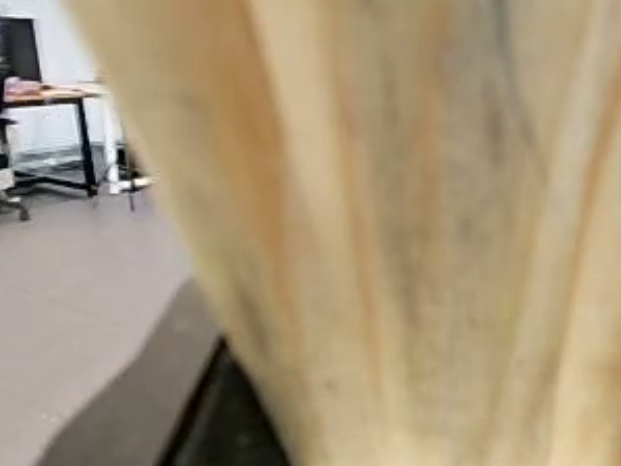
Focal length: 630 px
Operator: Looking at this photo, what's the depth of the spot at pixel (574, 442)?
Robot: Somewhere near 2.6 inches.
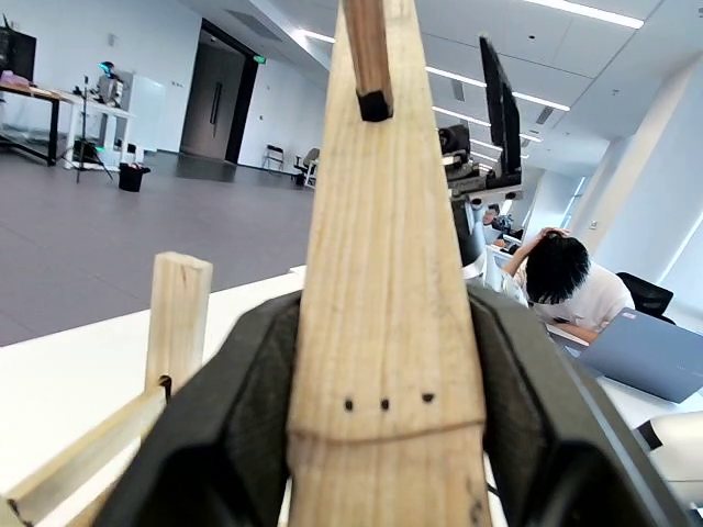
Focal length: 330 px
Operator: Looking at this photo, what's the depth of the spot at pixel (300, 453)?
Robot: Somewhere near 2.6 inches.
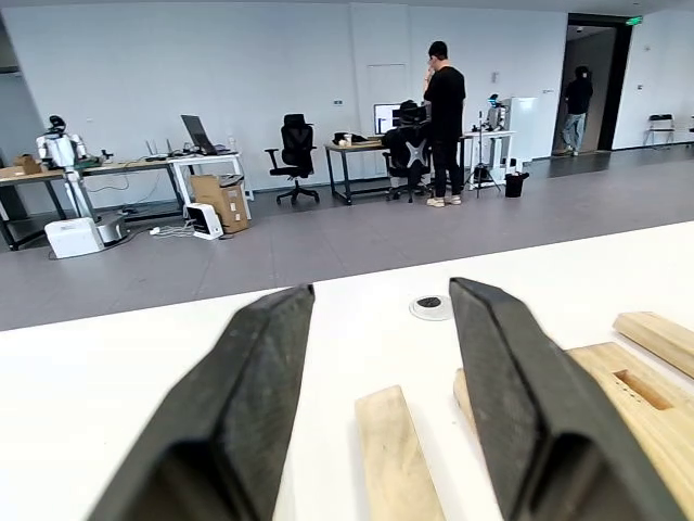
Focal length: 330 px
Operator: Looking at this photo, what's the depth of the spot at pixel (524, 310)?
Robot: Somewhere near 2.8 inches.
